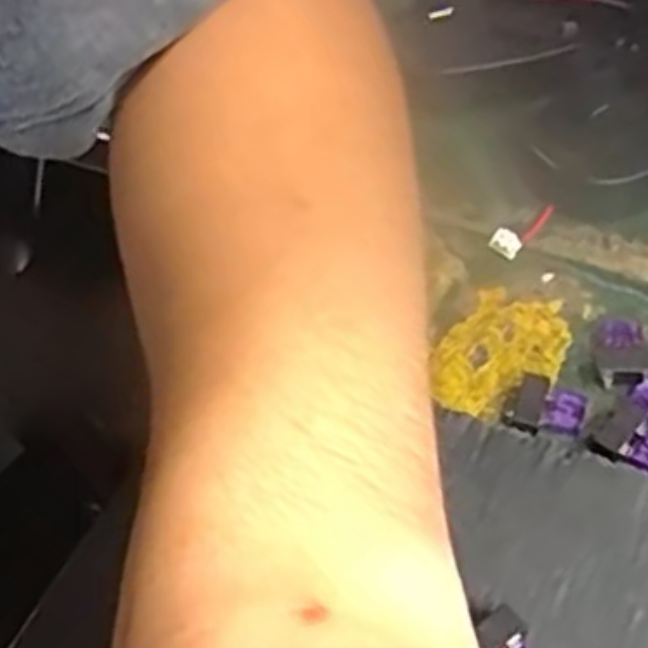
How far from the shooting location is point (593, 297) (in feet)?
1.002

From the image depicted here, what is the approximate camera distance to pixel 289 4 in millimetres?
266

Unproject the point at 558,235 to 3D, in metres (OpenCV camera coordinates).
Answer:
(0.073, -0.028, 0.324)

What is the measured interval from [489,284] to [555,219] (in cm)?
3.4

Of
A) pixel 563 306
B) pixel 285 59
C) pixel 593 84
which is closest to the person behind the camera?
pixel 285 59

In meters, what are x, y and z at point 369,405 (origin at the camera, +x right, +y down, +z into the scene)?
(0.008, 0.015, 0.193)

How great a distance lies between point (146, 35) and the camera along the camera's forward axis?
0.261 metres

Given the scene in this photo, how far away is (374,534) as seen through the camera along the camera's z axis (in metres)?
0.173

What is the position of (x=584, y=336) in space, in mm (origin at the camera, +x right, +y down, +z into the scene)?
(74, 3, 295)

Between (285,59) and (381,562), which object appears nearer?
(381,562)

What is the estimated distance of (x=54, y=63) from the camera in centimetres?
25.9

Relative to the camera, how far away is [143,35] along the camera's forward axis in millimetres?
261

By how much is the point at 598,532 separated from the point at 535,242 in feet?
0.335

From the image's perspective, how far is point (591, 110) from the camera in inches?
13.44

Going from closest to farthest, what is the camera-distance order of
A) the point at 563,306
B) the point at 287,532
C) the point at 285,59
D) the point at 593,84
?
1. the point at 287,532
2. the point at 285,59
3. the point at 563,306
4. the point at 593,84

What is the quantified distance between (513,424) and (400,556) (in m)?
0.110

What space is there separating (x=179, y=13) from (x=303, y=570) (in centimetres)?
15.4

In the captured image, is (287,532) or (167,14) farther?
(167,14)

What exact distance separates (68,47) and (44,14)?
0.012 meters

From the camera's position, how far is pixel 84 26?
254 mm

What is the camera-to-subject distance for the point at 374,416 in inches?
7.54

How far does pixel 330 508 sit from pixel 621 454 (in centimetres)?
12.1

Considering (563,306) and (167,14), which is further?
(563,306)
